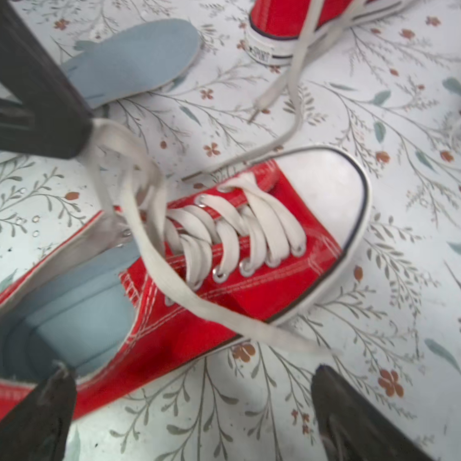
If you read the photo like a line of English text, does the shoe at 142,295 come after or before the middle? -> before
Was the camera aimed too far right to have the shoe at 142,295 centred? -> yes
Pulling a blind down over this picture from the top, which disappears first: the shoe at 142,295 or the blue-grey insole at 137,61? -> the blue-grey insole
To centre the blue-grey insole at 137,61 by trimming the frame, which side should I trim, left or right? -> right
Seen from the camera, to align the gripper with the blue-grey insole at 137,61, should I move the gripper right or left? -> left
